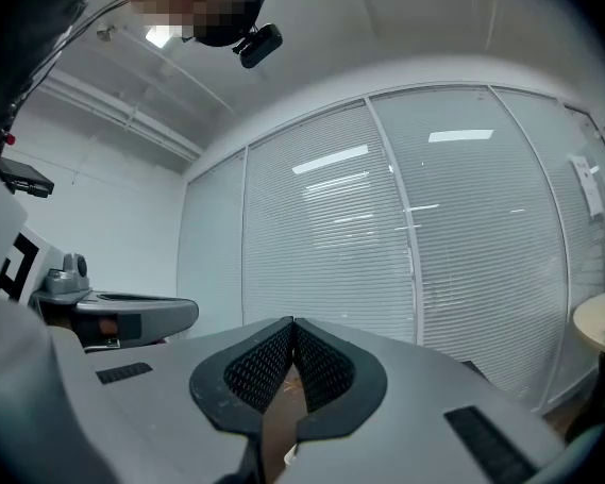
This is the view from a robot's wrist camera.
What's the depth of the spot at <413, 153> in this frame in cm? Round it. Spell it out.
seventy-three centimetres
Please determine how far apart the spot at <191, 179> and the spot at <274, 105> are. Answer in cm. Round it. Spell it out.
one hundred twenty-nine centimetres
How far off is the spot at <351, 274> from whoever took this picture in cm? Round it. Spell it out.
eighty centimetres
